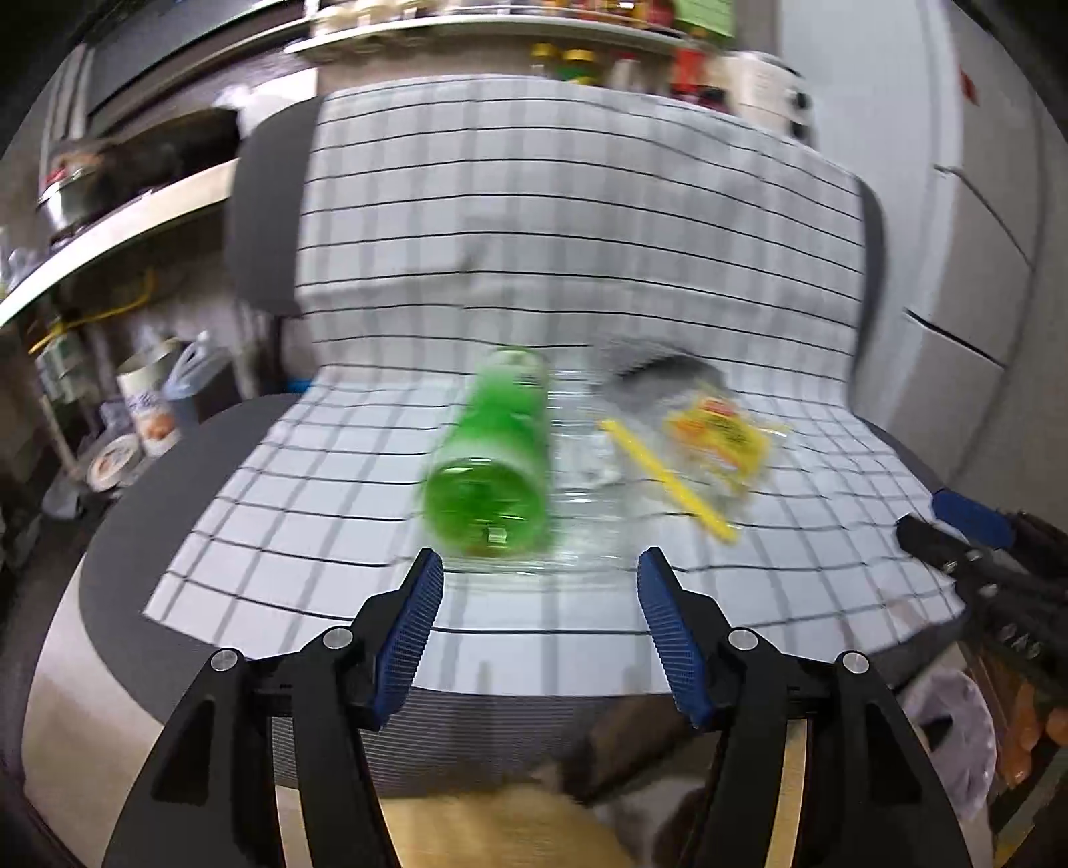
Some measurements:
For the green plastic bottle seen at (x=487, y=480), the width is 57 mm.
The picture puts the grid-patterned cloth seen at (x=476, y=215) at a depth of 336 mm.
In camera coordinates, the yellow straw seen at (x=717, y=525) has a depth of 235 mm.
